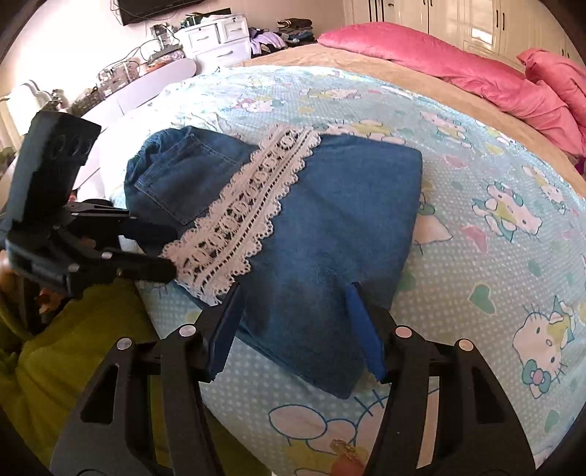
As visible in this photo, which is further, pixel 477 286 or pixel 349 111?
pixel 349 111

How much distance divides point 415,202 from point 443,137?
20.6cm

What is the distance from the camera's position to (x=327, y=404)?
4.08 inches

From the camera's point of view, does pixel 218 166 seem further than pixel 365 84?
No

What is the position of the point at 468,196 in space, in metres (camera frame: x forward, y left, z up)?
(0.192, -0.195, 0.041)

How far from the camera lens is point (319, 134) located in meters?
0.225

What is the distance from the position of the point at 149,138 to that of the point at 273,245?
25.7 centimetres

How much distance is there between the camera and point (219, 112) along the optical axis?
0.403 metres

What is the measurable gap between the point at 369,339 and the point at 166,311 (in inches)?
6.55

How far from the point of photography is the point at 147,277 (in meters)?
0.124

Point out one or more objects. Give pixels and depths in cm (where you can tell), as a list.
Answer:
- white lace band (237, 208)
- folded denim pants (293, 220): 17.2 cm

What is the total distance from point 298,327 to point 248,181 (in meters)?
0.140

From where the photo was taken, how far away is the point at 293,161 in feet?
0.696

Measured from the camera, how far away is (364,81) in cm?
44.3

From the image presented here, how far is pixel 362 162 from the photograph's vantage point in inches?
7.70

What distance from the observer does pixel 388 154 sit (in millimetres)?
198

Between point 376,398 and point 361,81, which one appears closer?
point 376,398

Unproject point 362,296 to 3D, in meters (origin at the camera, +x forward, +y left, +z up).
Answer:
(0.104, -0.034, -0.031)
